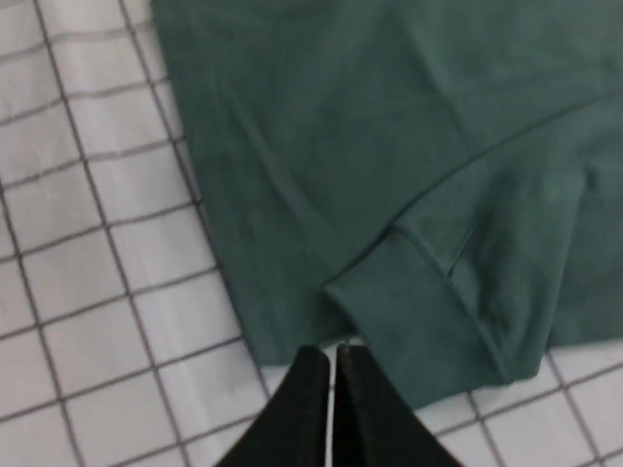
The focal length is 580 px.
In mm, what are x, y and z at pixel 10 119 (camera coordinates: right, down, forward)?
(-164, -62, 325)

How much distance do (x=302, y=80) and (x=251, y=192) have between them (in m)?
0.08

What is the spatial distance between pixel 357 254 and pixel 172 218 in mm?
101

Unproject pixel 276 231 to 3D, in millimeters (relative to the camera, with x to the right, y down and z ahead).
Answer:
(-18, -1, 312)

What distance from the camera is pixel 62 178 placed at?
0.31 m

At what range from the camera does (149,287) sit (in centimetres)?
30.2

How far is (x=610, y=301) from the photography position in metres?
0.31

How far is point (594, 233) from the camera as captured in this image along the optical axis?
1.052ft

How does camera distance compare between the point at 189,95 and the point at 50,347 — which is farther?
the point at 189,95

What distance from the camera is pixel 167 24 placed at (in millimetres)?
348

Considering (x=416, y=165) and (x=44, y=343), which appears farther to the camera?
(x=416, y=165)

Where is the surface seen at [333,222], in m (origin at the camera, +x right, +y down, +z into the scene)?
(0.012, -0.006, 0.316)

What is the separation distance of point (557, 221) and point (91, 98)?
0.872 ft

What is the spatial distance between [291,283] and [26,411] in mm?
142

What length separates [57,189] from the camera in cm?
31.2

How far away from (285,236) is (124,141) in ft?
0.34

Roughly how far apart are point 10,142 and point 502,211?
10.62 inches

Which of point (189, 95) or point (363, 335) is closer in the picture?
point (363, 335)

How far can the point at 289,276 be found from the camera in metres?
0.30

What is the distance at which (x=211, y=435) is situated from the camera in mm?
285

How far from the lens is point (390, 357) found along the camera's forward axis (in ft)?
0.97
